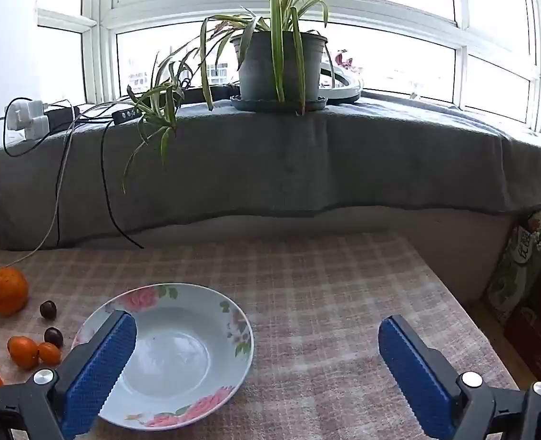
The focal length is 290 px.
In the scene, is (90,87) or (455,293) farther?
(90,87)

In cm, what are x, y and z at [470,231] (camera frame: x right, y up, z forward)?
(42.9, -2.0, 52.2)

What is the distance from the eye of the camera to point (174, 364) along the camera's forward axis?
24.6cm

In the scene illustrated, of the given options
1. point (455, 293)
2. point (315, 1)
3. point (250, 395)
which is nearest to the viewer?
point (250, 395)

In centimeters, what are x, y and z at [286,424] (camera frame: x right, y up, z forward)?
(1.5, -16.6, 19.6)

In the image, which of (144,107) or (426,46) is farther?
(426,46)

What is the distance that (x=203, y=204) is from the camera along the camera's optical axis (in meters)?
0.440

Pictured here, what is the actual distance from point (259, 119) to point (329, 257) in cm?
21.6

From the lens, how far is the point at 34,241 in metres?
0.422

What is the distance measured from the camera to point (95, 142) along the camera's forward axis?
1.224 ft

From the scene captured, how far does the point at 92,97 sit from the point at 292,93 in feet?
3.190

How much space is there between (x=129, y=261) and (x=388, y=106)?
0.560m

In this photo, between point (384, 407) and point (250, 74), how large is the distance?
435mm

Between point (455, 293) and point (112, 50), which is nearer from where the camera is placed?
point (455, 293)

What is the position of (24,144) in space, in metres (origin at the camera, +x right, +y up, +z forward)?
(-0.412, 0.134, 0.354)

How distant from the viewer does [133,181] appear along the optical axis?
16.06 inches

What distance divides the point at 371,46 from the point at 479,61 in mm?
639

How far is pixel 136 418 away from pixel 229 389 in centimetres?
7.9

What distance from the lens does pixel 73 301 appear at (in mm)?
316

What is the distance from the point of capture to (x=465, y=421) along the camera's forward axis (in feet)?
0.147

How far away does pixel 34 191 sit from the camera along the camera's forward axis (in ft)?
1.267

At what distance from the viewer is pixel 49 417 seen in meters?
0.042

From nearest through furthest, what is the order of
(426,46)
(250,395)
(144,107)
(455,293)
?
(250,395) → (144,107) → (455,293) → (426,46)
